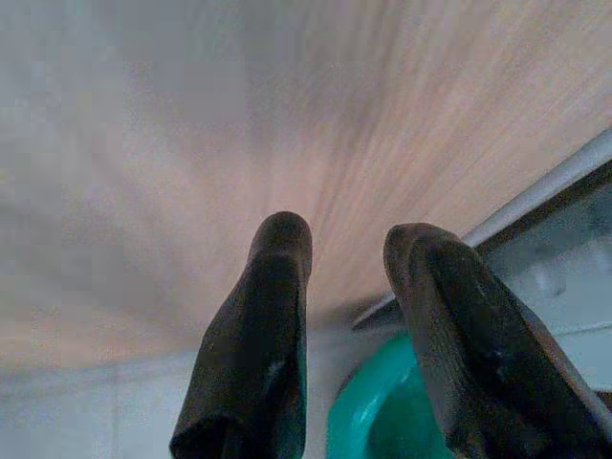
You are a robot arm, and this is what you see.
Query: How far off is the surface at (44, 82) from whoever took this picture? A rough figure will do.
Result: 9 cm.
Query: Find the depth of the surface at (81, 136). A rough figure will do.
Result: 11 cm.
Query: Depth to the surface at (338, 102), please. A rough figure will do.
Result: 12 cm.
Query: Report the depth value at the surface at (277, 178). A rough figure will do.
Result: 15 cm.
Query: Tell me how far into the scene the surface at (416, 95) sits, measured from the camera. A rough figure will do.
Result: 12 cm.
